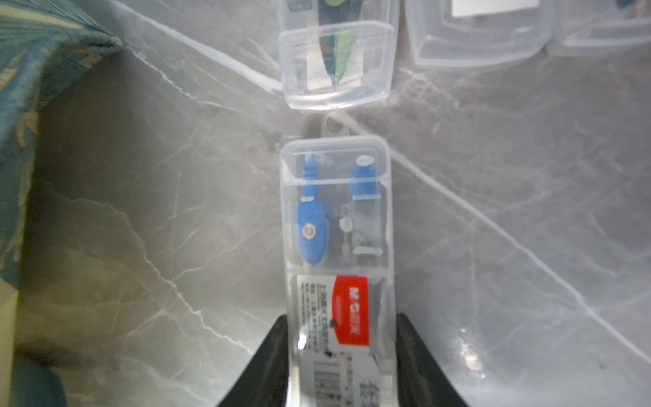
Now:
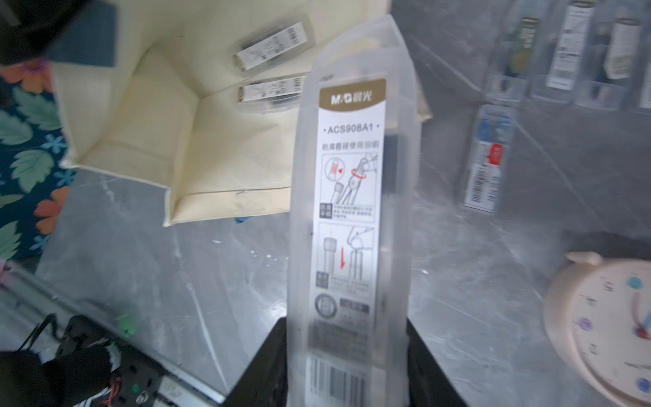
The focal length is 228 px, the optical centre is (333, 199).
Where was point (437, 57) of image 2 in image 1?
[133, 15]
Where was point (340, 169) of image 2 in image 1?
moved
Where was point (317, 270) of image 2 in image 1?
moved
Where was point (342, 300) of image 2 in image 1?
moved
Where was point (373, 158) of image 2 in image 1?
moved
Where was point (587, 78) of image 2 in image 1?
out of view
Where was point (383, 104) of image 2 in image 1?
moved
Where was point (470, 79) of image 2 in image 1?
[229, 53]
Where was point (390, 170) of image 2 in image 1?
moved
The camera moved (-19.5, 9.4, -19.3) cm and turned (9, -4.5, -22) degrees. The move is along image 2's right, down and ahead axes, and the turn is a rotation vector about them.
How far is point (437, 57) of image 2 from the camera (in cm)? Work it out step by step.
Same point in image 1: (133, 15)
Lens distortion: small, but non-square pixels can throw off triangulation
Depth ≈ 31.7 cm
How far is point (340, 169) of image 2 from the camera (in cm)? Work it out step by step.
Same point in image 1: it moved, so can't triangulate
Depth ≈ 7.5 cm
